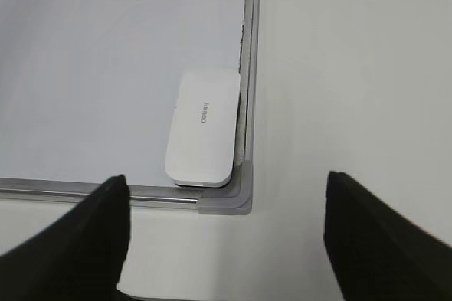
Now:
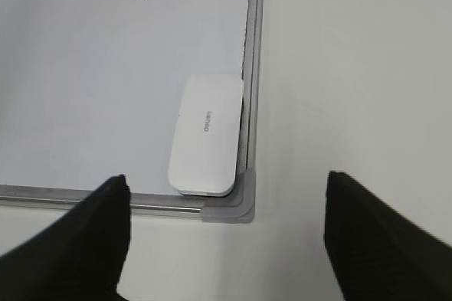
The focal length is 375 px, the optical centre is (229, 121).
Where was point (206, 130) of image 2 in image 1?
[203, 121]
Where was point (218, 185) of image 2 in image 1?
[215, 176]
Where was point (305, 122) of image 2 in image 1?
[302, 115]
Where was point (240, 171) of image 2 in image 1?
[237, 164]
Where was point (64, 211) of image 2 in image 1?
[63, 205]
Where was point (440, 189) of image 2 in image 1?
[437, 180]
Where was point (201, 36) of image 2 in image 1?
[198, 33]
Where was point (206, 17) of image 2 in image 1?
[203, 14]
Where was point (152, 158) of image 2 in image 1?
[149, 152]
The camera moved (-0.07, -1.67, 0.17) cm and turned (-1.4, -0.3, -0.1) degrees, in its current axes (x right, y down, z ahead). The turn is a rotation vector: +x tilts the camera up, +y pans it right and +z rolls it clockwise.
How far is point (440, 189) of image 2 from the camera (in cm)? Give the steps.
Same point in image 1: (437, 180)
Lens distortion: small
With the camera's turn undone = (437, 180) rotated by (1.4, 0.3, 0.1) degrees = (439, 171)
Shift in y = 171 − 189 = -18 px
Pixels from centre = 171 − 121 = 50 px
Depth = (focal length × move down − pixels from centre × move ahead) ÷ shift = (375 × (-1.67) − 50 × 0.17) ÷ (-18) = (-626.25 − 8.5) ÷ (-18) = -634.75 ÷ (-18) = 35.3 cm
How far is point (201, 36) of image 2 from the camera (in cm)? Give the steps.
Same point in image 1: (198, 33)
Lens distortion: small
With the camera's turn undone = (198, 33) rotated by (1.4, 0.3, 0.1) degrees = (200, 23)
Shift in y = 23 − 36 = -13 px
Pixels from centre = 23 − 121 = -98 px
Depth = (focal length × move down − pixels from centre × move ahead) ÷ shift = (375 × (-1.67) − (-98) × 0.17) ÷ (-13) = (-626.25 − (-16.66)) ÷ (-13) = -609.59 ÷ (-13) = 46.9 cm
